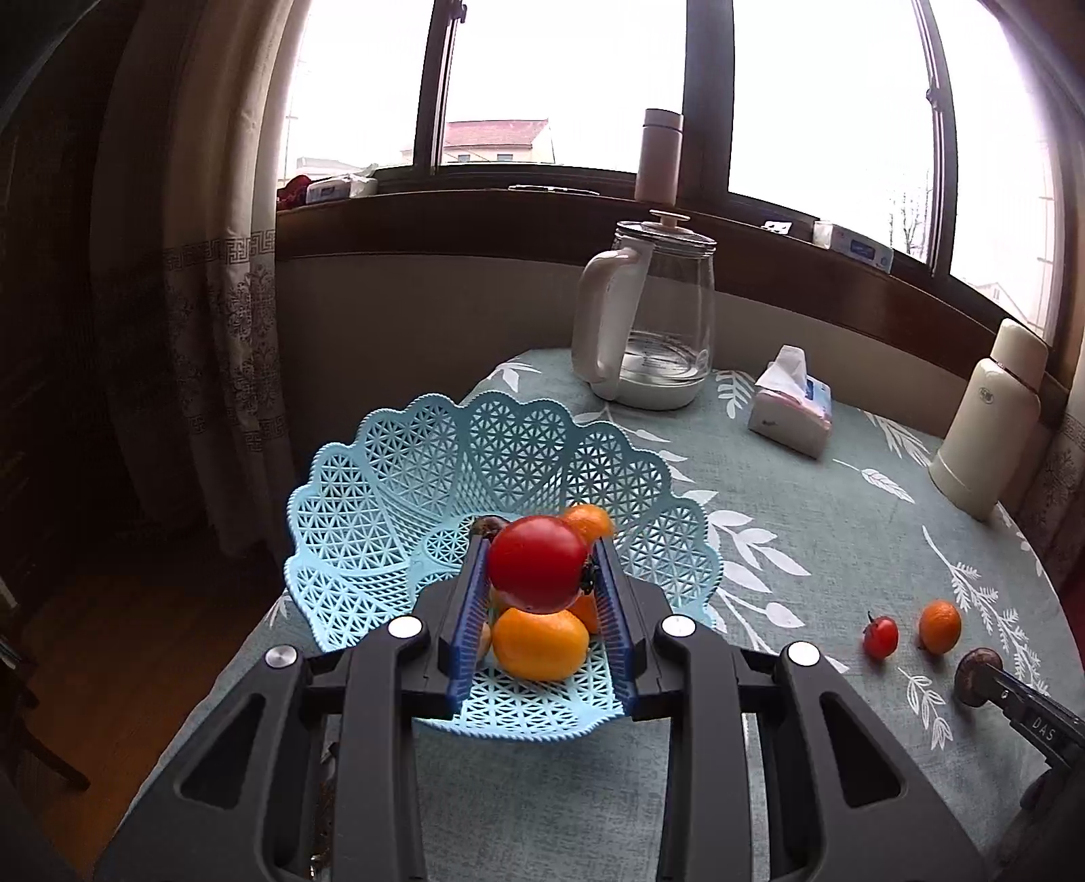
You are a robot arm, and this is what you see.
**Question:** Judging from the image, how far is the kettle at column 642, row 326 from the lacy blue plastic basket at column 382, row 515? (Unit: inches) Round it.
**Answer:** roughly 13 inches

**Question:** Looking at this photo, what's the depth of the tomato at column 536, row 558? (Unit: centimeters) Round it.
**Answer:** roughly 11 centimeters

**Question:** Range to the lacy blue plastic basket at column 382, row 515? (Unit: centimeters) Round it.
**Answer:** roughly 23 centimeters

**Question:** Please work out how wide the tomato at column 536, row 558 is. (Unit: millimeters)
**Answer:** roughly 26 millimeters

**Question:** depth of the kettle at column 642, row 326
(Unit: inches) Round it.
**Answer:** roughly 16 inches

